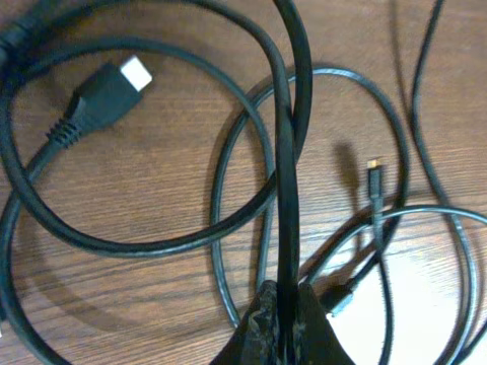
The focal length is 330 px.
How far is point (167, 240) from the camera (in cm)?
15.3
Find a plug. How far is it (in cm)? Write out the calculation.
Position in the image: (106, 96)
Edges: (54, 140), (143, 66)
Apparent span = sqrt((143 - 54)**2 + (140 - 66)**2) = 116 px
True span ~ 5.1 cm
Distance = focal length * true span / apparent span = 330 * 5.1 / 116 = 14.5 cm
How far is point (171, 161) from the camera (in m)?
0.17
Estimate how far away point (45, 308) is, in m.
0.15
